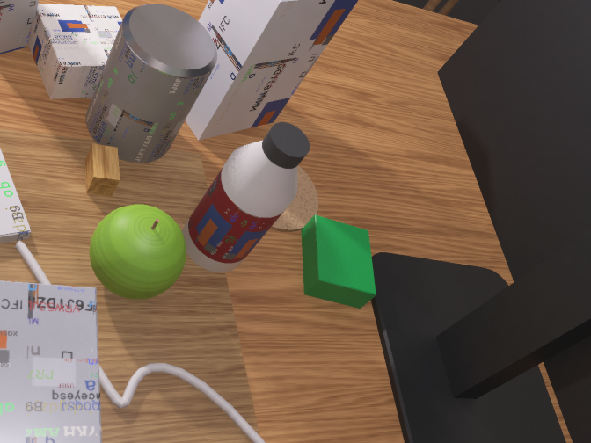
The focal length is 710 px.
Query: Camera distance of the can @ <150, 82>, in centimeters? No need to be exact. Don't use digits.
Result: fifty centimetres
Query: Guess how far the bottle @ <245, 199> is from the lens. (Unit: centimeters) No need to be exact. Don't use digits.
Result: forty-nine centimetres
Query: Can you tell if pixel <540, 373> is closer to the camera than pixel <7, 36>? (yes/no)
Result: no
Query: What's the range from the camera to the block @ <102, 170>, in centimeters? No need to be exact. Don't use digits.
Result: fifty-three centimetres
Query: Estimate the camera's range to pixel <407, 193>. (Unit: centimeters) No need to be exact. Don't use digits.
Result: seventy-three centimetres
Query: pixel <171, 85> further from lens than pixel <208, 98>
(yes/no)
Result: no
